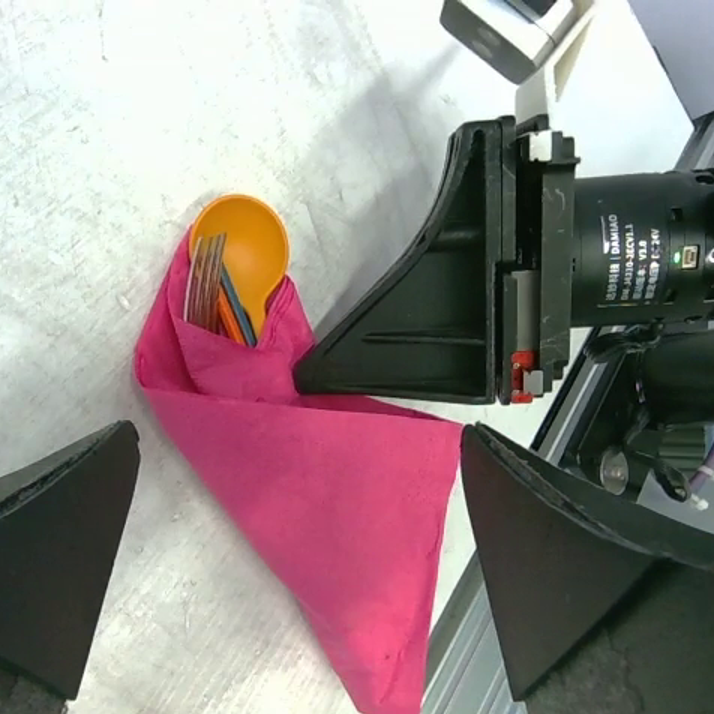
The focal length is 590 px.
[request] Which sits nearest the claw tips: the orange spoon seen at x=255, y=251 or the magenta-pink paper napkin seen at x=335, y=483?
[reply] magenta-pink paper napkin
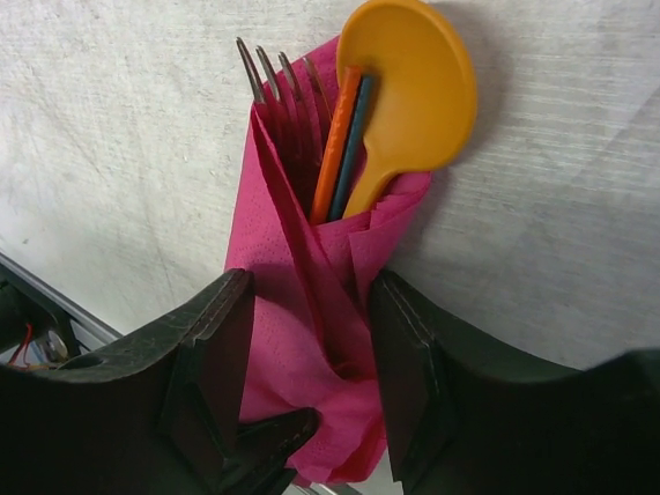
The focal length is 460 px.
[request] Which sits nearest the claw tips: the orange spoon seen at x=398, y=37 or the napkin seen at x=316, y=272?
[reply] napkin
